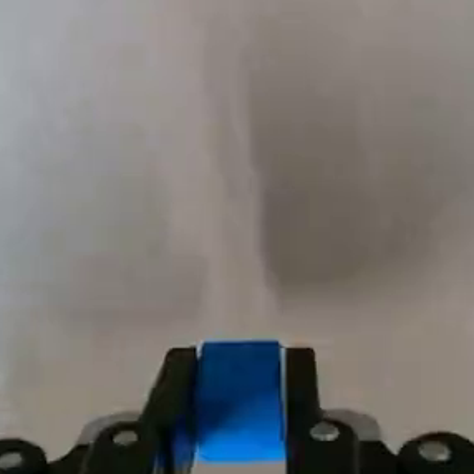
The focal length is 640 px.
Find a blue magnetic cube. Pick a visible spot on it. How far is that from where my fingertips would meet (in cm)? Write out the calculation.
Where the fingertips would meet: pixel (245, 376), depth ≈ 15.6 cm
Blue magnetic cube: pixel (241, 410), depth ≈ 13.4 cm
Ahead = object depth - fingertip depth = 13.4 - 15.6 = -2.2 cm
Right of the fingertips ≈ 0.0 cm
Down from the fingertips ≈ -0.1 cm
Straight-line distance = sqrt(ahead^2 + right^2 + down^2) = sqrt((-2.2)^2 + 0.0^2 + (-0.1)^2) = 2.2 cm
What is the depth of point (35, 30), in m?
0.158
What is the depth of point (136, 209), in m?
0.179
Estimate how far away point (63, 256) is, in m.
0.184
